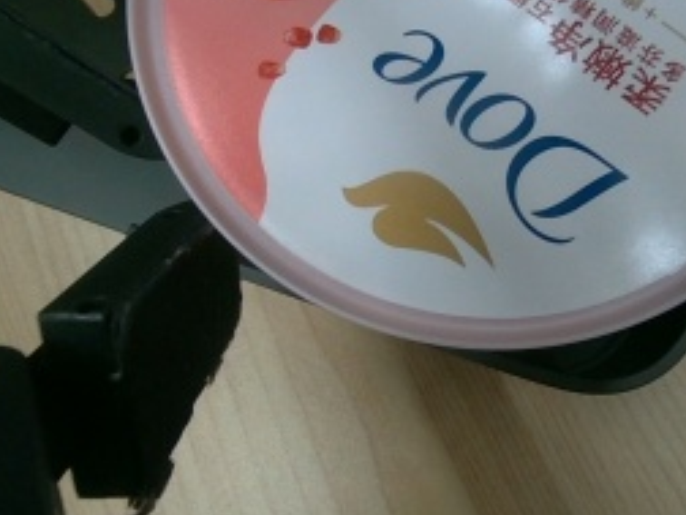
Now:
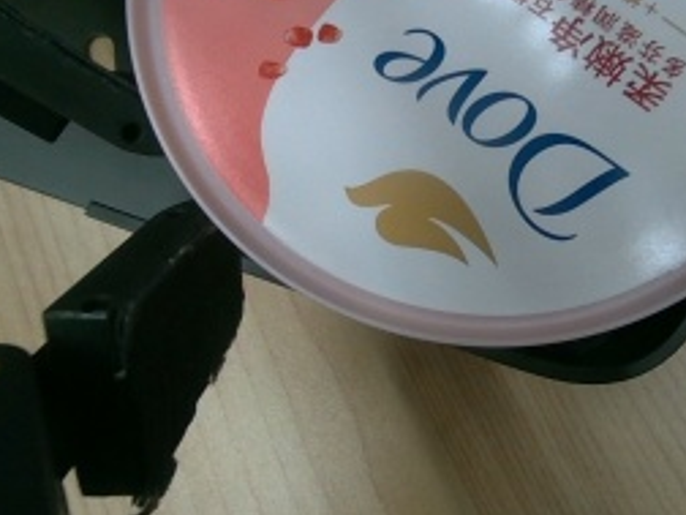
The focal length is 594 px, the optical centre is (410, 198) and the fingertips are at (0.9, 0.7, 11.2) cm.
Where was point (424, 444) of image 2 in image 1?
[434, 460]
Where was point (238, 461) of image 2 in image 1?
[255, 474]
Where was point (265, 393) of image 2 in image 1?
[281, 409]
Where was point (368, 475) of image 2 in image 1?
[380, 490]
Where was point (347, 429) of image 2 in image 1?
[359, 445]
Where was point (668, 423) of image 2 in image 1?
[668, 442]
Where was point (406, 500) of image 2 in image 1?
[416, 514]
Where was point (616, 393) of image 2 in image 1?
[617, 408]
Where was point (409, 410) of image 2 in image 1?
[418, 424]
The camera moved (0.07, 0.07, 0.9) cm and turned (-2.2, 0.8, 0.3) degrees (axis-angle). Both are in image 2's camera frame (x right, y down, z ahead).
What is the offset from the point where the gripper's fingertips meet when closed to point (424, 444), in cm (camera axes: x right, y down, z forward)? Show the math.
In image 1: (434, 460)
Lens distortion: small
Corrected for the turn = (434, 460) rotated by (2.2, -0.8, -0.3) degrees = (427, 433)
Parallax in y = 433 - 444 = -11 px
Pixels from centre = 433 - 198 = 235 px
Depth = (focal length * move down - pixels from centre * move ahead) / parallax = (594 * 0.07 - 235 * 0.9) / (-11) = (41.58 - 211.5) / (-11) = -169.92 / (-11) = 15.4 cm
Right of the camera = (x - centre x) * depth / focal length = (424 - 410) * 15.4 / 594 = 0.4 cm
Down from the camera = (y - centre y) * depth / focal length = (444 - 198) * 15.4 / 594 = 6.4 cm
Offset = (right, down, depth) - fingertips = (0.4, 6.4, 15.4) - (0.9, 0.7, 11.2) = (-0.5, 5.7, 4.2) cm
Would closing now pinch that exact spot? no
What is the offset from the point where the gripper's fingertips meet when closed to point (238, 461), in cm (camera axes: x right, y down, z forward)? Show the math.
In image 1: (255, 474)
Lens distortion: small
Corrected for the turn = (255, 474) rotated by (2.2, -0.8, -0.3) degrees = (250, 449)
Parallax in x = 250 - 238 = 12 px
Pixels from centre = 250 - 410 = -160 px
Depth = (focal length * move right - pixels from centre * move ahead) / parallax = (594 * 0.07 - (-160) * 0.9) / 12 = (41.58 - (-144)) / 12 = 185.58 / 12 = 15.5 cm
Right of the camera = (x - centre x) * depth / focal length = (238 - 410) * 15.5 / 594 = -4.5 cm
Down from the camera = (y - centre y) * depth / focal length = (461 - 198) * 15.5 / 594 = 6.9 cm
Offset = (right, down, depth) - fingertips = (-4.5, 6.9, 15.5) - (0.9, 0.7, 11.2) = (-5.4, 6.2, 4.3) cm
Would closing now pinch that exact spot? no
